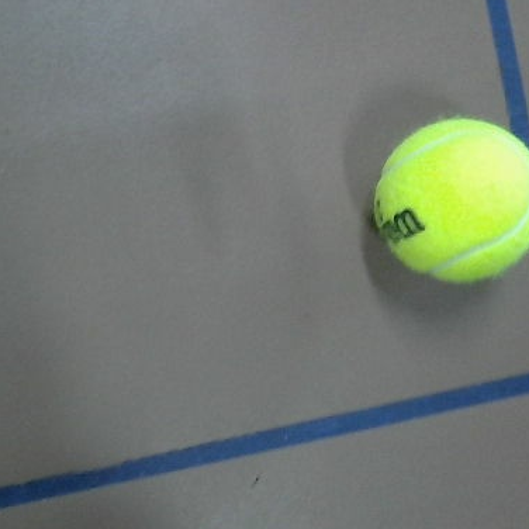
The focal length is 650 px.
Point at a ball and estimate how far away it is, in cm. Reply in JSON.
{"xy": [460, 194], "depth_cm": 25.5}
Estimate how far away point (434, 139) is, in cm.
26.8
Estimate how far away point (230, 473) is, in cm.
31.0
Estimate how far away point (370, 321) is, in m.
0.315
